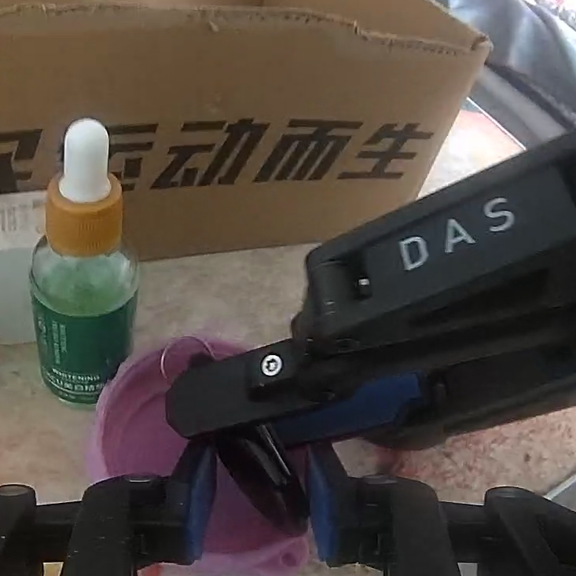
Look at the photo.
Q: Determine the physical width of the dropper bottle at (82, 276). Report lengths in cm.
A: 2.9 cm
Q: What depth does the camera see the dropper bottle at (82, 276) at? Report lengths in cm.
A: 14.8 cm
